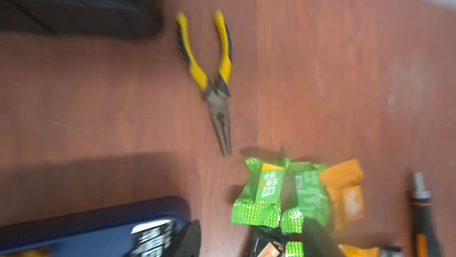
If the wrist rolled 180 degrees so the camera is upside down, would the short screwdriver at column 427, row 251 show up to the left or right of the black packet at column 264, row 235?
left
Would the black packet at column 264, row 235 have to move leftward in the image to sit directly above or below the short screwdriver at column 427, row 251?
no
